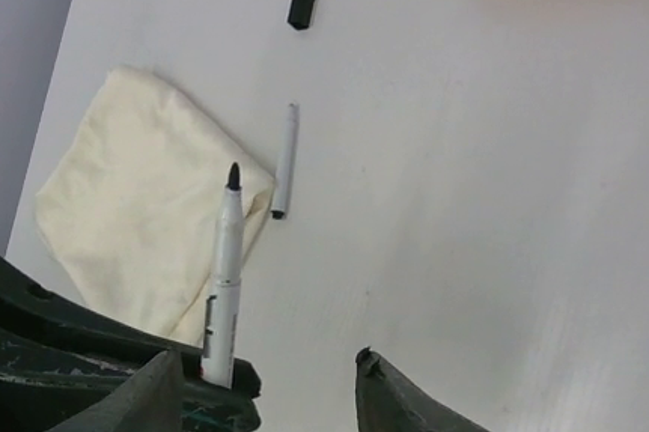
Relative to the gripper, the white pen located at (226, 264) is on the left.
Looking down the gripper's axis, the fingertips are behind the white pen located at (226, 264) by 2.9 cm.
